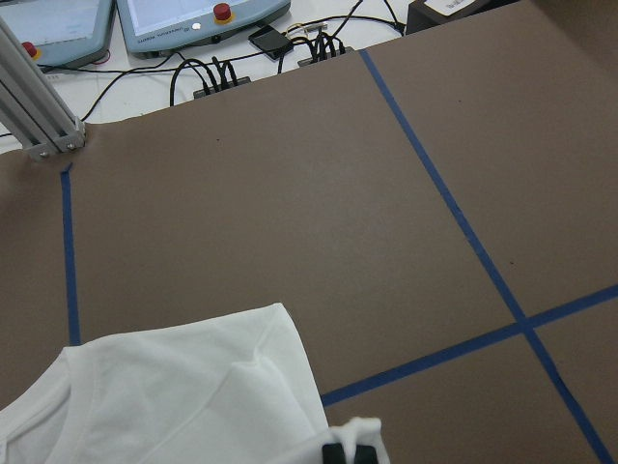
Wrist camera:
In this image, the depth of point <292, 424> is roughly 363 mm.
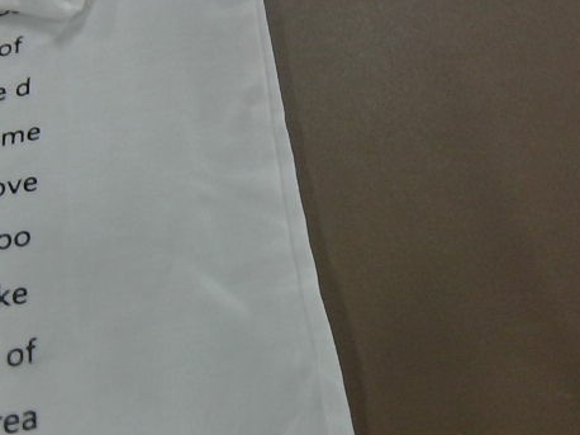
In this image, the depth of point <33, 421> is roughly 207 mm.
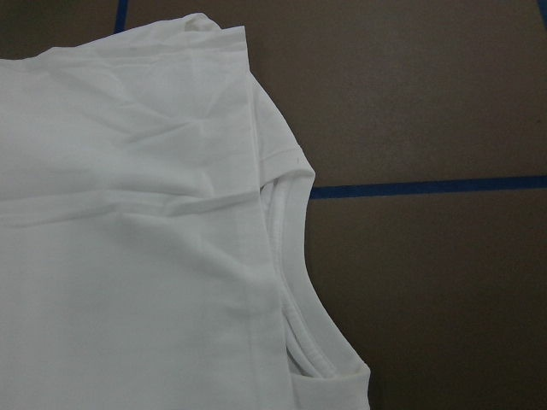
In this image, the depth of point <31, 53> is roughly 384 mm.
